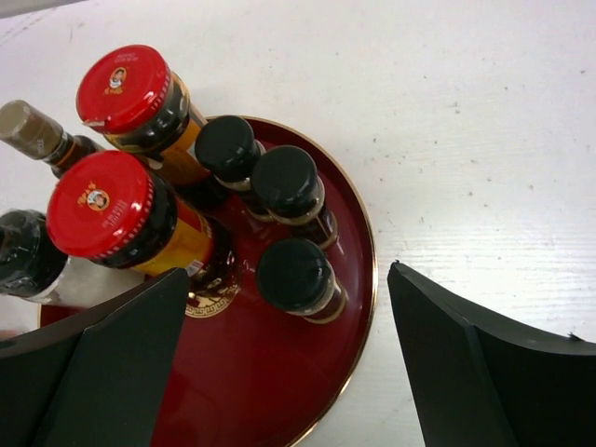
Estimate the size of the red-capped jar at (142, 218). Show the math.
Physical size ≈ 13.5 cm
Endpoints: (55, 190), (231, 247)
Apparent size = √((231 − 55)² + (247 − 190)²) = 185 px
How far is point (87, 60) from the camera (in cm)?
46.6
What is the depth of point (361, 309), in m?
0.277
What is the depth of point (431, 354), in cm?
10.2
